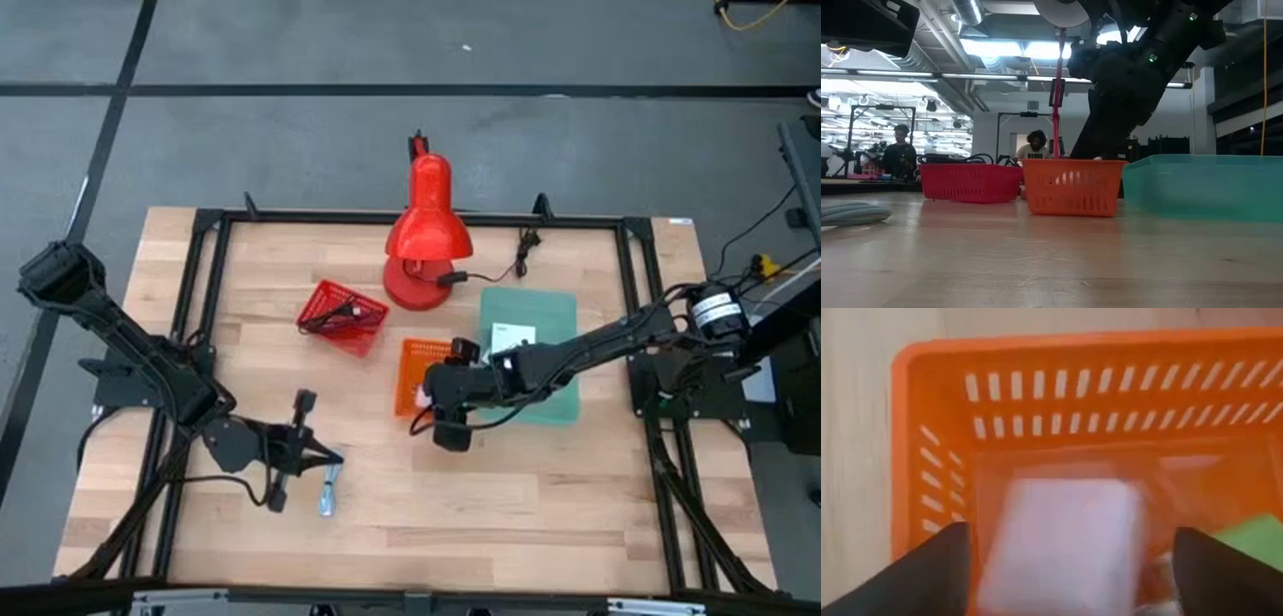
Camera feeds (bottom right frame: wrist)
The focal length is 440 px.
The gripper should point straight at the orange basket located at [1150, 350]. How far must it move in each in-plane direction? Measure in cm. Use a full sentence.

Aligning the claw with the orange basket located at [1150, 350] in the gripper's frame takes 2.2 centimetres to the right and 4.7 centimetres up.

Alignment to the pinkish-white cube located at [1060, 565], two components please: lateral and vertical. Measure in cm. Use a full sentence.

Lining up the fingers on the pinkish-white cube located at [1060, 565] means moving them 0.4 centimetres to the left and 0.8 centimetres down.

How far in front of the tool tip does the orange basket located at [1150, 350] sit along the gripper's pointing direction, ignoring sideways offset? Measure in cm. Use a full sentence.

The orange basket located at [1150, 350] lies ahead of the gripper tips, along the gripper axis, by 3.9 centimetres.

